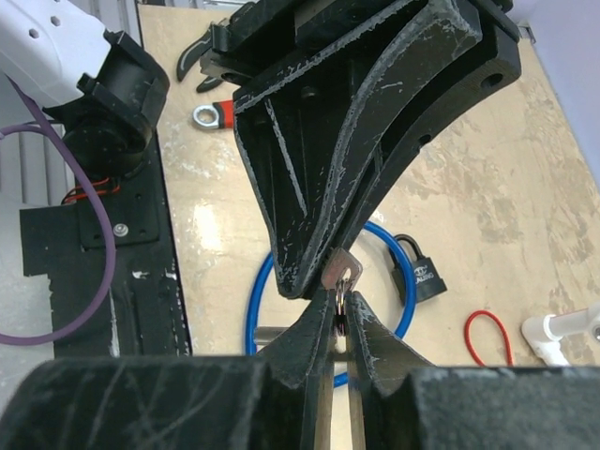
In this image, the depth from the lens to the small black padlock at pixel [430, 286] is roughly 0.493 m.
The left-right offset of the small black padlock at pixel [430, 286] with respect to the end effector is 0.105 m to the right.
